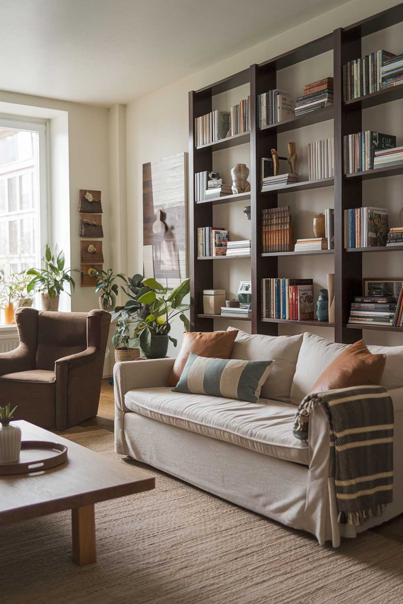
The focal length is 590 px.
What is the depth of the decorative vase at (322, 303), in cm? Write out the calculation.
Edge pixels: (322, 288), (322, 322)
Real span ≈ 21.8 cm
Span in the image = 322 - 288 = 34 px
Distance = focal length * real span / span in the image = 590 * 21.8 / 34 = 378.3 cm
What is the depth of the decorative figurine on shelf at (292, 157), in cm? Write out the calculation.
Edge pixels: (291, 142), (293, 173)
Real span ≈ 22.4 cm
Span in the image = sqrt((293 - 291)^2 + (173 - 142)^2) = 31 px
Distance = focal length * real span / span in the image = 590 * 22.4 / 31 = 426.3 cm
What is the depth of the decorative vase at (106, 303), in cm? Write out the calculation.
Edge pixels: (98, 303), (115, 303)
Real span ≈ 17.2 cm
Span in the image = 115 - 98 = 17 px
Distance = focal length * real span / span in the image = 590 * 17.2 / 17 = 596.9 cm
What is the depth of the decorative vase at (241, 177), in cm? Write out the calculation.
Edge pixels: (239, 163), (241, 193)
Real span ≈ 23.0 cm
Span in the image = sqrt((241 - 239)^2 + (193 - 163)^2) = 30 px
Distance = focal length * real span / span in the image = 590 * 23.0 / 30 = 452.3 cm
